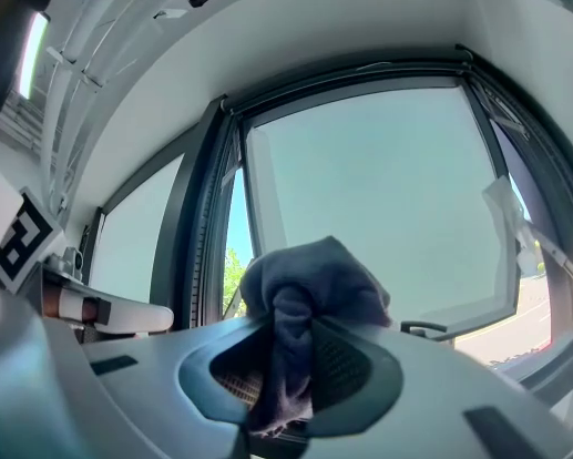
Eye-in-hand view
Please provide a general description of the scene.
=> A wrist or hand-held gripper camera looks toward large dark-framed windows, one of which is tilted open, with greenery and sunlit ground visible outside. A bunched cloth is held between the gripper's fingers in the foreground. White walls, overhead pipes and a bright ceiling light are also visible.
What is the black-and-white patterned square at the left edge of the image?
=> A printed fiducial marker.
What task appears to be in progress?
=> Possibly wiping the window with a cloth.
Which is the more distant of the bunched grey-purple cloth seen at [311, 283] and the spot at [418, 310]?
=> That would be the spot at [418, 310].
Is the spot at [366, 315] or the spot at [292, 177] the nearer one?
=> The spot at [366, 315] sits closer.
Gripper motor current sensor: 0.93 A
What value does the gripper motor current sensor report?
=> 0.93 A
